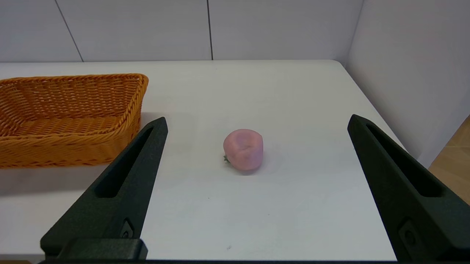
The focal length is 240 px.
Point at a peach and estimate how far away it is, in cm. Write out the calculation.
Pixel: (243, 149)
Edges: (243, 129), (243, 172)
Apparent size = 172 - 129 = 43 px
Physical size ≈ 6.6 cm
Depth = focal length × physical size / apparent size = 240 × 6.6 / 43 = 36.8 cm
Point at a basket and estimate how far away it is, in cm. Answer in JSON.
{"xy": [70, 117], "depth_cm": 48.1}
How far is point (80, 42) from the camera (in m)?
0.706
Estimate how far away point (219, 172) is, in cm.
37.1
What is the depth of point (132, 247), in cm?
6.0
